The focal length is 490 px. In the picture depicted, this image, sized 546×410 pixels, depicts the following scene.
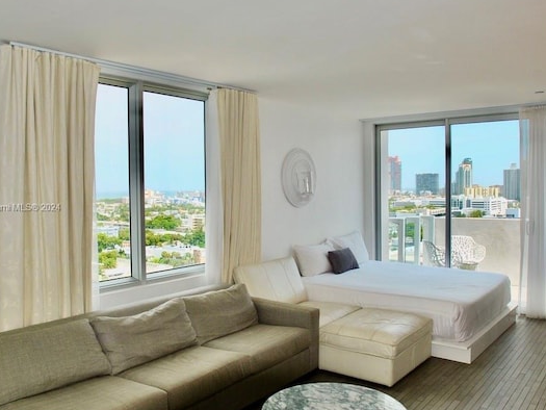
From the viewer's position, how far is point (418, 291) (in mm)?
4685

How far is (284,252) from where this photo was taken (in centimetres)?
551

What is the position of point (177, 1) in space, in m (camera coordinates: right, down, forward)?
(-0.48, -1.03, 2.47)

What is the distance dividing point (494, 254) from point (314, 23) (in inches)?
183

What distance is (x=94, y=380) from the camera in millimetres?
2824

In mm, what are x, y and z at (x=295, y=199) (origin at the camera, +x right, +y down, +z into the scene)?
(264, -66, 5694)

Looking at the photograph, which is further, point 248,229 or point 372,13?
point 248,229

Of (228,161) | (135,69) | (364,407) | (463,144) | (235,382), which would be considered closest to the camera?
(364,407)

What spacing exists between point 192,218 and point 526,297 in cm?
404

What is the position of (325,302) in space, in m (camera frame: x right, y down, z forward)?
(0.52, 0.98, 4.94)

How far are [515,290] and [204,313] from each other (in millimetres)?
4353

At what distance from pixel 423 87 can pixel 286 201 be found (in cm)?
187

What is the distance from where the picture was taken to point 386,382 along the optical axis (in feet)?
12.1

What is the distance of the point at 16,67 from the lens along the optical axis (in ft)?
9.90

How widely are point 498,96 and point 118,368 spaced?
181 inches

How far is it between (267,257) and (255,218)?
23.7 inches

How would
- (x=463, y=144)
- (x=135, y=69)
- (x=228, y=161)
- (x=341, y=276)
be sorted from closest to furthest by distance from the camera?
(x=135, y=69)
(x=228, y=161)
(x=341, y=276)
(x=463, y=144)

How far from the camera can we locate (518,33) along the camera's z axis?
3.09m

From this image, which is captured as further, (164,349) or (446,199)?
(446,199)

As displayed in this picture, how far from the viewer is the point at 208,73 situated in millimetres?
4064

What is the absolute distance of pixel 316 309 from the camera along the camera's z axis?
397 centimetres

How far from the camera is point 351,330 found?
13.0ft
